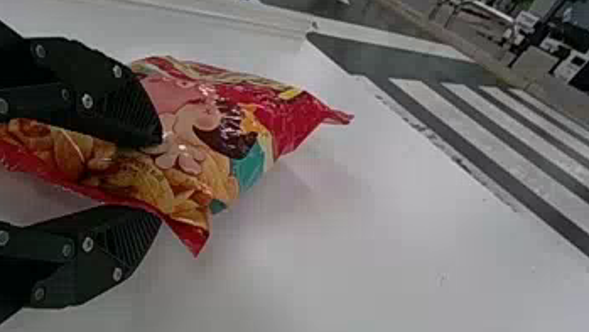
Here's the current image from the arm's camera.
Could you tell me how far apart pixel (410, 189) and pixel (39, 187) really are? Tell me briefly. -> 334 millimeters
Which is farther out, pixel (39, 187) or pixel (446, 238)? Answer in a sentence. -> That's pixel (446, 238).
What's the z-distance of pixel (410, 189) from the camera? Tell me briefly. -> Around 398 millimeters.
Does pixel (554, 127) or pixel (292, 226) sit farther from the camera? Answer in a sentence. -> Pixel (554, 127) is farther.
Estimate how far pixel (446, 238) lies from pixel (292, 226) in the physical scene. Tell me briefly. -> Just about 162 millimeters.
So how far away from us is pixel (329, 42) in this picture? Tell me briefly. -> Roughly 3594 millimeters from the viewpoint.
